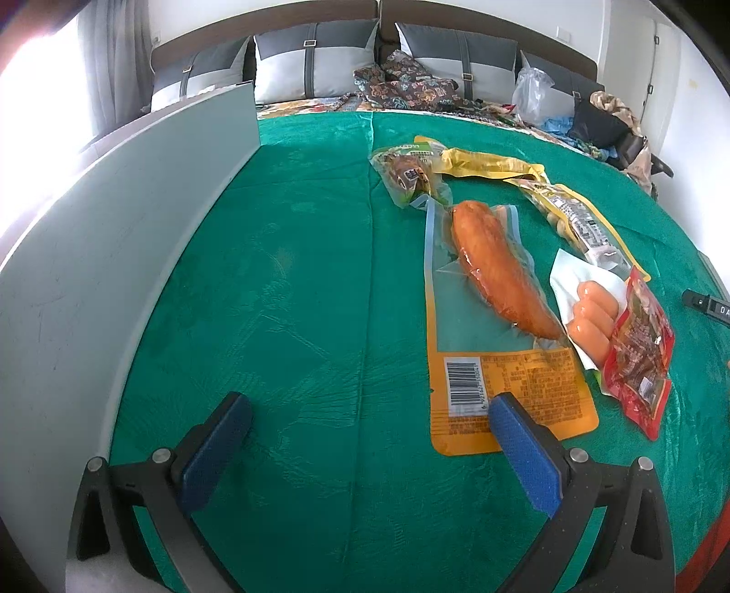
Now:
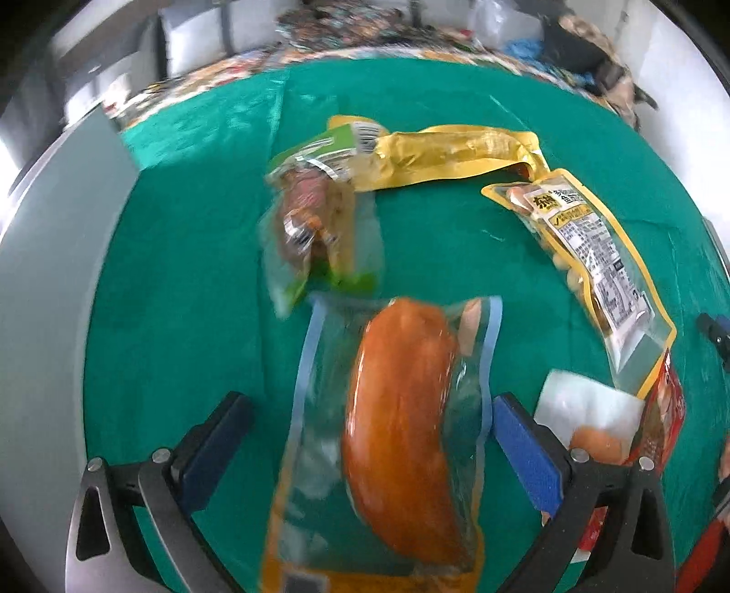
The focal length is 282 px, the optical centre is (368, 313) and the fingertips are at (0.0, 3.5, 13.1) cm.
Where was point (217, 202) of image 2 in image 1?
[336, 167]
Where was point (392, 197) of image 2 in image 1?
[451, 181]
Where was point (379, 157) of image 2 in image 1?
[444, 159]
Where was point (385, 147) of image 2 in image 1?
[448, 154]
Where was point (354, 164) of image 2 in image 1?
[432, 159]
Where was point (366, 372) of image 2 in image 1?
[463, 221]
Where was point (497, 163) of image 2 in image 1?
[515, 174]
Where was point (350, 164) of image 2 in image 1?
[430, 158]
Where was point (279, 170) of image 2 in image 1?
[383, 154]
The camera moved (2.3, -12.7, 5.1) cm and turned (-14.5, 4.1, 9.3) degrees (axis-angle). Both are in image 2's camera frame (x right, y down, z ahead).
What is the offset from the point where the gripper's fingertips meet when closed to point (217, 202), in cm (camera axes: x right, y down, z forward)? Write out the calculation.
Match in image 1: (336, 167)
Lens distortion: too large to triangulate
Depth by eye ~ 16.1 cm
Right of the camera ~ -10.2 cm
Down from the camera ~ -7.5 cm
From the fingertips = (right, down, depth) - fingertips = (-10.2, -7.5, 16.1) - (0.0, 3.5, 13.1) = (-10.2, -11.0, 3.0) cm
Is that point where the fingertips would close? no
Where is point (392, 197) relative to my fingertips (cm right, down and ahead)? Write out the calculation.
Match in image 1: (451, 181)
Lens distortion: too large to triangulate
Depth by eye ~ 15.7 cm
Right of the camera ~ 1.4 cm
Down from the camera ~ -6.8 cm
From the fingertips = (right, down, depth) - fingertips = (1.4, -6.8, 15.7) - (0.0, 3.5, 13.1) = (1.4, -10.3, 2.6) cm
Is that point where the fingertips would close? no
